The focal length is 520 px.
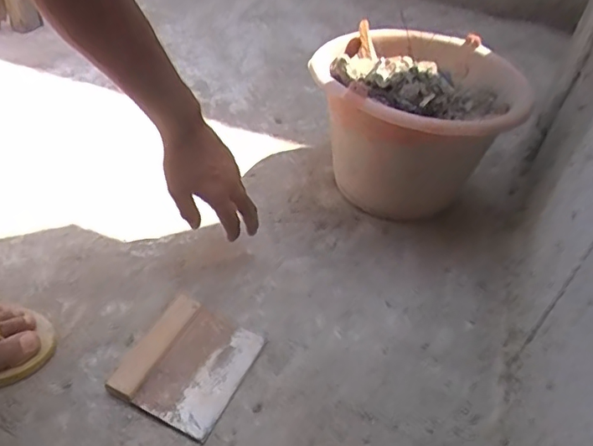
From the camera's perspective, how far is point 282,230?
68.9cm

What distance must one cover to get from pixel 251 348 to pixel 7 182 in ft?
2.320

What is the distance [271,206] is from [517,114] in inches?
13.27

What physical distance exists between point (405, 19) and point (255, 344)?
0.935 m

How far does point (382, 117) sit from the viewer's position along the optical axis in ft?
1.884

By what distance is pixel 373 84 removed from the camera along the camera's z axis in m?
0.657

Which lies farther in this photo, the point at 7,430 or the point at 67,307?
the point at 67,307

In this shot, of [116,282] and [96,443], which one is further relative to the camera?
[116,282]

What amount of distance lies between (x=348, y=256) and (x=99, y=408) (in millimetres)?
332

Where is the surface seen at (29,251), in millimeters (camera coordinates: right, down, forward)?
(-323, 35, 626)

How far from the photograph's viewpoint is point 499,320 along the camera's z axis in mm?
592

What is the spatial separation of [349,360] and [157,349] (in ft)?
0.663

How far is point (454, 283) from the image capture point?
643mm

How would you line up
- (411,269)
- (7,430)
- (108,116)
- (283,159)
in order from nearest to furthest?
(7,430)
(411,269)
(283,159)
(108,116)

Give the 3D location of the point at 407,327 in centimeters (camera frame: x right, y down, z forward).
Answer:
(12.7, 12.0, 59.4)

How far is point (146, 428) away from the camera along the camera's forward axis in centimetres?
47.6

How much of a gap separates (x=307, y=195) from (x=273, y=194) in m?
0.051

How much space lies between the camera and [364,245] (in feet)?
2.241

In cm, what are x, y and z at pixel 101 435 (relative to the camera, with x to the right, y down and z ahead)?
(-17.7, 19.2, 46.8)

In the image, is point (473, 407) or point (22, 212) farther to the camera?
point (22, 212)

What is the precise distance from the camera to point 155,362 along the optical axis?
52.5 centimetres

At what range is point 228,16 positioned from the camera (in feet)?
3.963

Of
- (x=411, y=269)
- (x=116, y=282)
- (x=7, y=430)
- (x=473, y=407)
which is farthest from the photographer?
(x=411, y=269)
